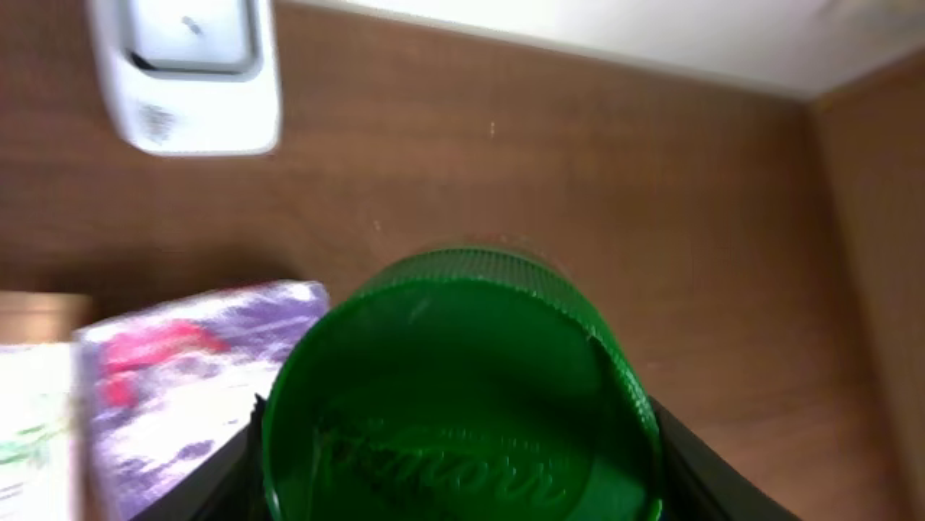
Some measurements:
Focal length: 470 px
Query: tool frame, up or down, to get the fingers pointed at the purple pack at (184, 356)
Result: down
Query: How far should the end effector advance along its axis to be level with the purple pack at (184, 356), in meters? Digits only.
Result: 0.13
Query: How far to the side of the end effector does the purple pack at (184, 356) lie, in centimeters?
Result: left by 15
